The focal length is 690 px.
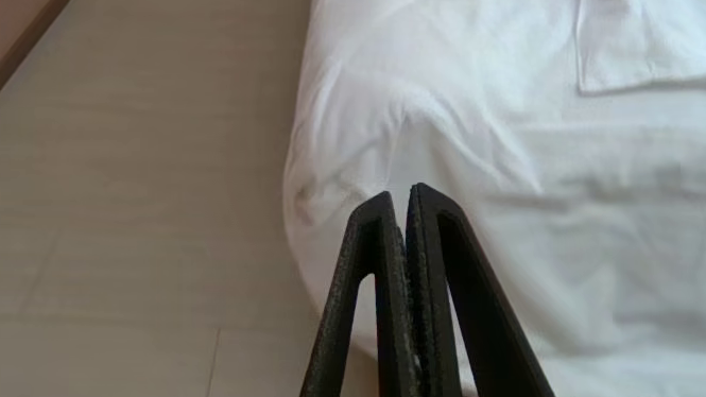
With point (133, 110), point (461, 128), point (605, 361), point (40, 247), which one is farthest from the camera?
point (133, 110)

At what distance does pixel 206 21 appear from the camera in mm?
1824

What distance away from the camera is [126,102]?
4.861 ft

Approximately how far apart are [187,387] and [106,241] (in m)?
0.34

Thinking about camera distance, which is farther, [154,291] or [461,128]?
[154,291]

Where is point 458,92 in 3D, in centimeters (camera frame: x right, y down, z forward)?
(7.2, -7.2, 48.0)

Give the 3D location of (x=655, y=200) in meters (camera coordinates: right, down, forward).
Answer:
(0.215, 0.002, 0.494)

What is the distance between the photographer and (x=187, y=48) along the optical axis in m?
1.71

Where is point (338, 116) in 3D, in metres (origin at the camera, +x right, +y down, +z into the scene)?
(-0.010, -0.057, 0.492)

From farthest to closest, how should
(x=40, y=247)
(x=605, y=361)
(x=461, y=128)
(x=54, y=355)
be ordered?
(x=40, y=247)
(x=54, y=355)
(x=605, y=361)
(x=461, y=128)

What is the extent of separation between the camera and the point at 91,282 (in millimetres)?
1046

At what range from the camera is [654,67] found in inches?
18.71

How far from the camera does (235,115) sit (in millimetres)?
1465

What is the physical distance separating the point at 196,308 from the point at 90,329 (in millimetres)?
152

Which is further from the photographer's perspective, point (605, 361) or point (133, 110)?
point (133, 110)

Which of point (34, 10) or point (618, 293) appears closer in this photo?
point (618, 293)

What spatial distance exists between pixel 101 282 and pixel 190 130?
1.482 ft

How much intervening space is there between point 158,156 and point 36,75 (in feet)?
1.46

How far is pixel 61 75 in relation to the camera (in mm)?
1553

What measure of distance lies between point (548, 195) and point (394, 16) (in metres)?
0.18

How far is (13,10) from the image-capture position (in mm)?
1547

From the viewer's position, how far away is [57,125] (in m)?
1.39

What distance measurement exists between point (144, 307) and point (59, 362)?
0.14 metres
